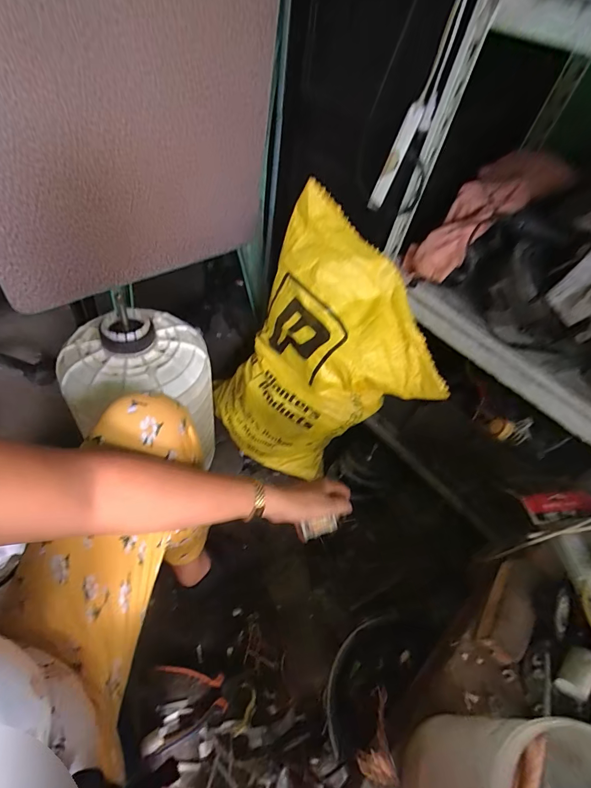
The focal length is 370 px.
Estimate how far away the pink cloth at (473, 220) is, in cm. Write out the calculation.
Opposite edges: (402, 272), (556, 156)
Real span ≈ 35.4 cm
Span in the image = √((556 − 402)² + (272 − 156)²) = 193 px
Depth = focal length × real span ÷ span in the image = 370 × 35.4 ÷ 193 = 67.9 cm
